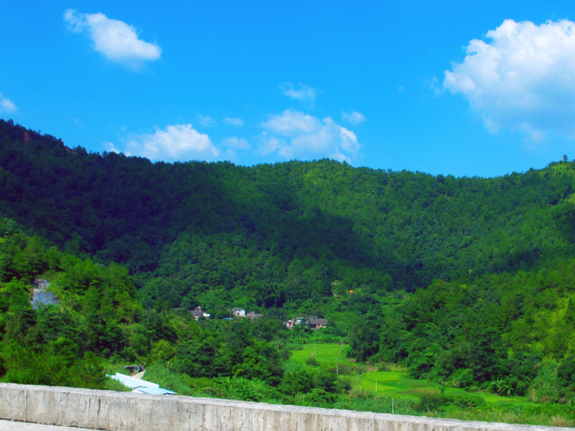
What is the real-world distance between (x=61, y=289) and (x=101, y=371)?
179ft

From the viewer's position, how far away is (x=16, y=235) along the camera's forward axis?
8383cm

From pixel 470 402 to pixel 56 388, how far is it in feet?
186

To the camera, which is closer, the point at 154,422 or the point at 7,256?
the point at 154,422

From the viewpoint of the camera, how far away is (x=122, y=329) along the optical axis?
67.6m

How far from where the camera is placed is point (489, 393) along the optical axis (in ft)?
227

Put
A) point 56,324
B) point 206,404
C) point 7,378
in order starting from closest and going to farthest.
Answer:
point 206,404, point 7,378, point 56,324

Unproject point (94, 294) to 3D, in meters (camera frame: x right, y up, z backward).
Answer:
(-18.93, -7.99, -70.79)

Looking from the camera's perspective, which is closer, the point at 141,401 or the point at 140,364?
the point at 141,401

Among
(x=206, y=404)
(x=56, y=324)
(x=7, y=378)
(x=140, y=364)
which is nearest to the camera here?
(x=206, y=404)

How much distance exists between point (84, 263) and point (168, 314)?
1077 centimetres

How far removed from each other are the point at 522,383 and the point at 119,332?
4070cm

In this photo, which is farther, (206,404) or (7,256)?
(7,256)

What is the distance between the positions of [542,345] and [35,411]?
75.6 meters

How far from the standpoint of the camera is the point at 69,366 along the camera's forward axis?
17.5 m

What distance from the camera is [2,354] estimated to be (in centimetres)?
1638

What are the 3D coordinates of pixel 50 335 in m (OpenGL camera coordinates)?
(-15.51, -8.04, -47.31)

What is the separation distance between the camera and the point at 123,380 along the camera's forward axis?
81.7ft

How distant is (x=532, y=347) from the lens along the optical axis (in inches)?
2976

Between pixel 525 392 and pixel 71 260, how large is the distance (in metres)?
50.9

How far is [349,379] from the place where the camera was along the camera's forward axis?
253 feet

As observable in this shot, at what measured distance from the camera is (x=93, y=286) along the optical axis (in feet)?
241

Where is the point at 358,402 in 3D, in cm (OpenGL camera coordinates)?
(628, -1661, -5937)
